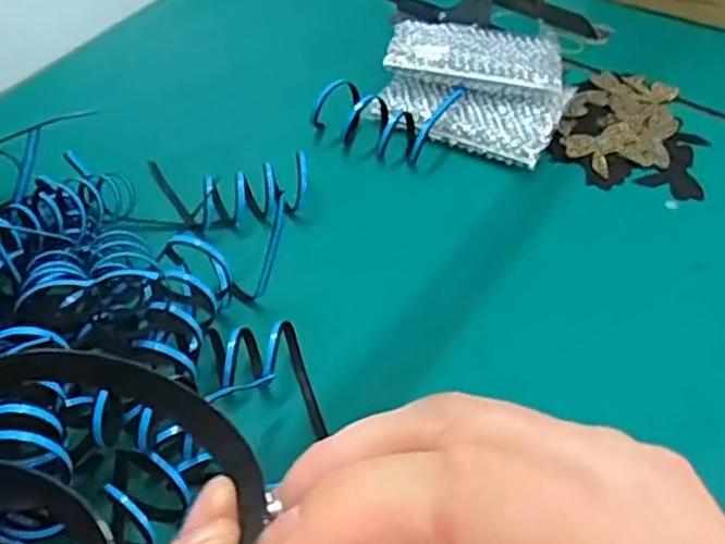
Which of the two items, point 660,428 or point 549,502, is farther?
point 660,428

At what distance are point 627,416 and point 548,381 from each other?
8.4 cm

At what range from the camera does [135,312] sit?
0.655 meters

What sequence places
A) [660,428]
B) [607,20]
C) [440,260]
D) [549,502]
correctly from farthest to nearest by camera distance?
[607,20] → [440,260] → [660,428] → [549,502]

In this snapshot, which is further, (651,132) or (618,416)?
(651,132)

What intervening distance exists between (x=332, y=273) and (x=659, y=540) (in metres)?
0.671

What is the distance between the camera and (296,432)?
0.644 meters

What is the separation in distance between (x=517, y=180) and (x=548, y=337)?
18.6 centimetres

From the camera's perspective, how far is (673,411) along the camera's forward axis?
28.59 inches

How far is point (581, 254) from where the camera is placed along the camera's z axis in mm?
801

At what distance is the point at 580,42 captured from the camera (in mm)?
1046

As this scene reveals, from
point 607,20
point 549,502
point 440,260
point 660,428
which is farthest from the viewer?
point 607,20

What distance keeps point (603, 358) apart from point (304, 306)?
12.33 inches

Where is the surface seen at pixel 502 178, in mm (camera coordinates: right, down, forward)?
(159, -106, 842)

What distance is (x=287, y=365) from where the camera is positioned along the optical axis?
67.3 centimetres

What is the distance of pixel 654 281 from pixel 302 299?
1.214 ft

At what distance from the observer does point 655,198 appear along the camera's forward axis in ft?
2.683

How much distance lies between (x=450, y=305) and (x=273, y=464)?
266 mm

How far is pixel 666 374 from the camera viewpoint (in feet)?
2.436

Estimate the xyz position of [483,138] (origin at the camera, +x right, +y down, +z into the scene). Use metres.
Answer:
(0.139, -0.153, 0.850)

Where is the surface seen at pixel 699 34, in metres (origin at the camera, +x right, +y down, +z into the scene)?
(0.477, -0.336, 1.047)

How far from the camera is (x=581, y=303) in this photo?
783 mm

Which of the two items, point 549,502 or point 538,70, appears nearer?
point 549,502
